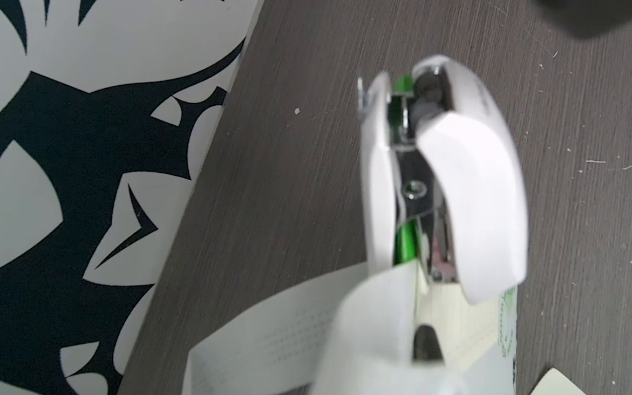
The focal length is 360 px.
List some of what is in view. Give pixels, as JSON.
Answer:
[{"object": "stapler", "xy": [438, 179]}]

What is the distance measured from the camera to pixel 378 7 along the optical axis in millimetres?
416

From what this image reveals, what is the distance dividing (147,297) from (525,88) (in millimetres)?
486

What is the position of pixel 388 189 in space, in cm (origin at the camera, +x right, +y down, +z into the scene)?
(1.5, -0.2, 7.1)

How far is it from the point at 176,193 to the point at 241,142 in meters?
0.098

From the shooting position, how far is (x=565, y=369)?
28.4cm

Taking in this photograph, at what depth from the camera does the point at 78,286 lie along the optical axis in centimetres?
44.2

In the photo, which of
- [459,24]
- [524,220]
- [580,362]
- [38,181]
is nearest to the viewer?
[524,220]

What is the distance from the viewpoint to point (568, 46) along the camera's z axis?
307mm

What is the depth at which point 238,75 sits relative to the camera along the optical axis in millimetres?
495

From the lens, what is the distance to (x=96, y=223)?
438 millimetres

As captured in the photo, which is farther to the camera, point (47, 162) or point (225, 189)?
point (225, 189)

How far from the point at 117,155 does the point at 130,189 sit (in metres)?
0.039

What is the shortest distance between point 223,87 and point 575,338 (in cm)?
48.0

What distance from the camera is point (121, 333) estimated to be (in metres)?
0.491

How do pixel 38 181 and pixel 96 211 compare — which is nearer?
pixel 38 181

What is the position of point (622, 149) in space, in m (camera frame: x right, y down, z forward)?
(0.279, -0.038, 0.277)

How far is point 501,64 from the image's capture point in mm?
336
